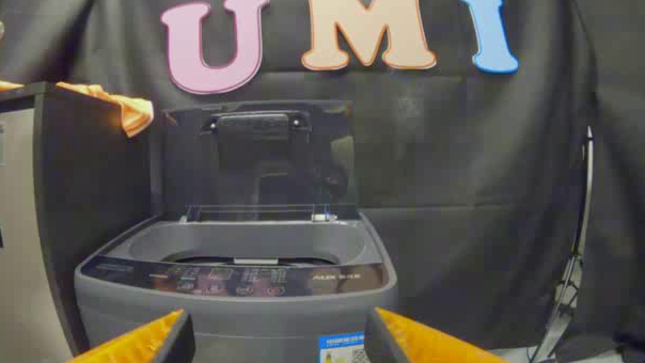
[request] Between the point at (320,321) and the point at (129,238), how far is it? Measure in millimeters. No need to be exact.
[reply] 341 millimetres
[request] What's the depth of the point at (329,112) in this frame? Measure in millimeters. No need to be exact.
[reply] 586 millimetres
[request] Estimate the camera's range to the point at (496,147). Measure in millimeters. No need to be exact.
[reply] 835 millimetres
